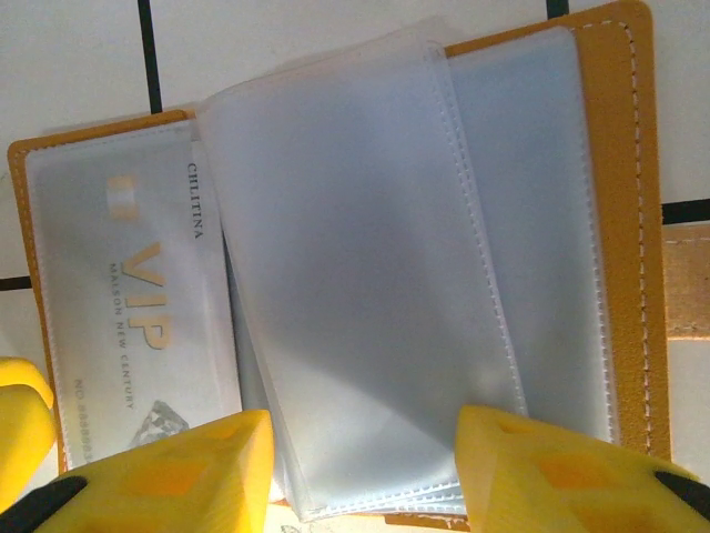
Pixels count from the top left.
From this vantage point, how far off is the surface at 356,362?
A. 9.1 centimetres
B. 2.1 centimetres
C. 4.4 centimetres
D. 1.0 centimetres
A
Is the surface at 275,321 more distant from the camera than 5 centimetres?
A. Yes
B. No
A
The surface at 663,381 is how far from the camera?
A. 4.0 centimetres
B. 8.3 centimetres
B
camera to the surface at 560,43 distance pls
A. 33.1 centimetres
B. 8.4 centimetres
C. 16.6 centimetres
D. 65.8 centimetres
B
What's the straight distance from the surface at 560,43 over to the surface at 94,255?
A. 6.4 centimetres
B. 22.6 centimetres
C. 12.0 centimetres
C
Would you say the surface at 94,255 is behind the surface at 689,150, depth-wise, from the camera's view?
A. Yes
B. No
A
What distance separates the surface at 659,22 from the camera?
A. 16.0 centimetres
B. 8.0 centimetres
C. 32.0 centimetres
B
